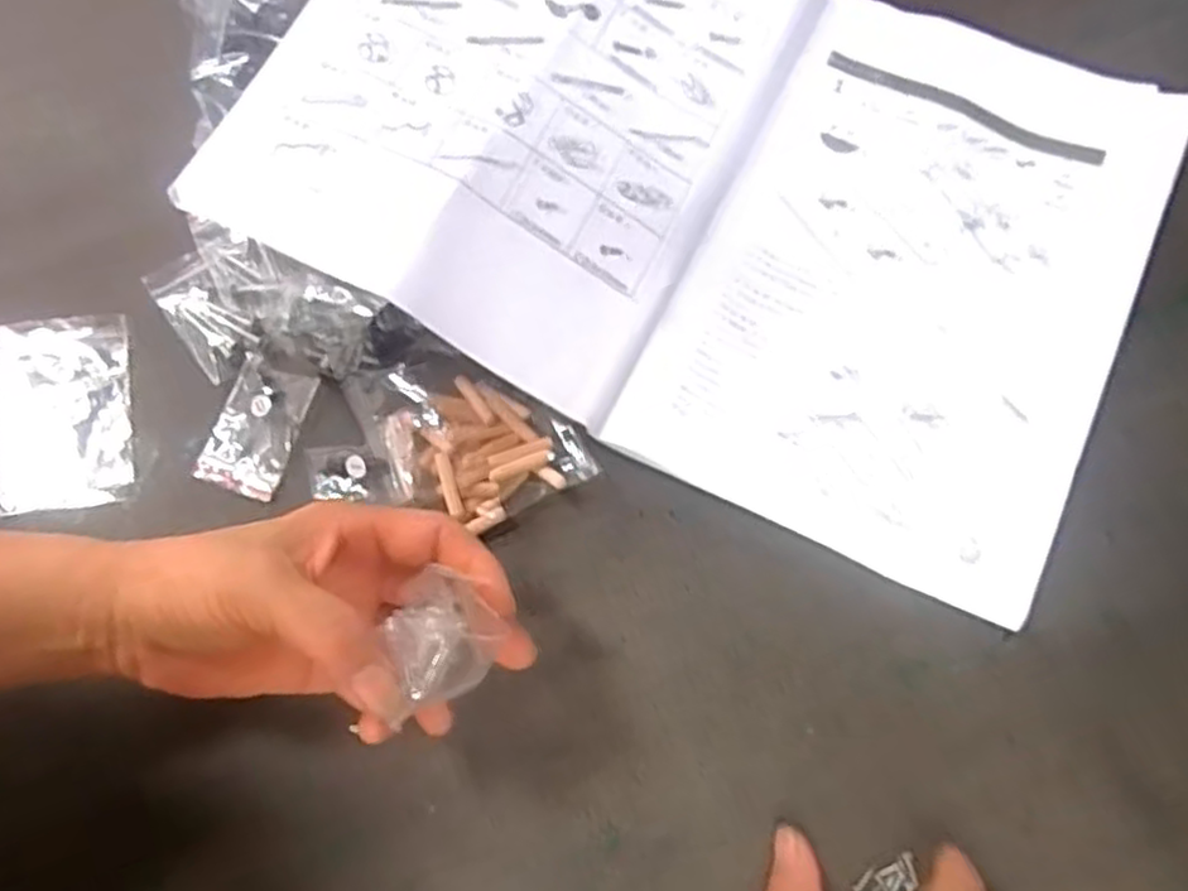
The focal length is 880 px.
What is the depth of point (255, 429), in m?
0.395
